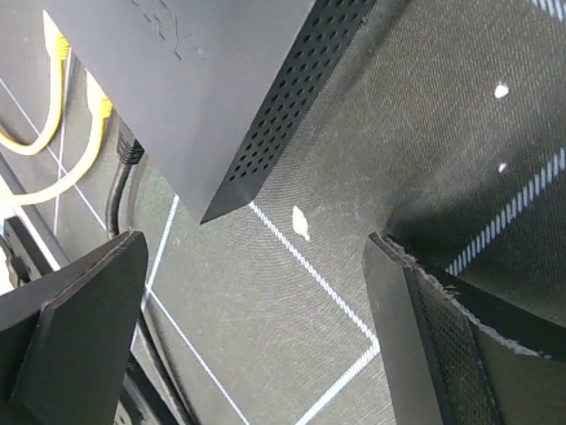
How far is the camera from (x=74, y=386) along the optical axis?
3.75 inches

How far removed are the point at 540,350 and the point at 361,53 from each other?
9.1 cm

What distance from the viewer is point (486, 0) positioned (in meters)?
0.109

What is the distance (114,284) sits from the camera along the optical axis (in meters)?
0.117

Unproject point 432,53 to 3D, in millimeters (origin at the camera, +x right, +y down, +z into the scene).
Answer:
(36, -39, 122)

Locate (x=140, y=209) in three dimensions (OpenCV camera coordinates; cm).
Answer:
(-7.2, -0.1, 25.4)

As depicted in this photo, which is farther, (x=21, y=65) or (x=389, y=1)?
(x=21, y=65)

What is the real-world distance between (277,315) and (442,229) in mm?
87

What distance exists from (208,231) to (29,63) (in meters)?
0.175

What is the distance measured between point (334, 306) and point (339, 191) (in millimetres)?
43

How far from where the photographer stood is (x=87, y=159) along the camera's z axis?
0.266 m

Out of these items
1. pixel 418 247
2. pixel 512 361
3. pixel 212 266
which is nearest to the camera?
pixel 512 361

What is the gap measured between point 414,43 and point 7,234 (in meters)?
0.387

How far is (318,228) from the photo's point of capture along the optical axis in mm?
169

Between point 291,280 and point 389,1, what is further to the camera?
point 291,280

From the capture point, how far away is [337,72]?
0.143 m

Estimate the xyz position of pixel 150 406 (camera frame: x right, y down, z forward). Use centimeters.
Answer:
(-8.5, 12.4, 32.7)

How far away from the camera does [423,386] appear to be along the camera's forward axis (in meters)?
0.106

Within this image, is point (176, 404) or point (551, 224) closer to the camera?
point (551, 224)

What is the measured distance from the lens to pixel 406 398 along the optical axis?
0.118 metres

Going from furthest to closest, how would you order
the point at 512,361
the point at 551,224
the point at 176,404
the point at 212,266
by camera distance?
1. the point at 176,404
2. the point at 212,266
3. the point at 551,224
4. the point at 512,361

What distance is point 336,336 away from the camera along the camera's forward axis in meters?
0.181
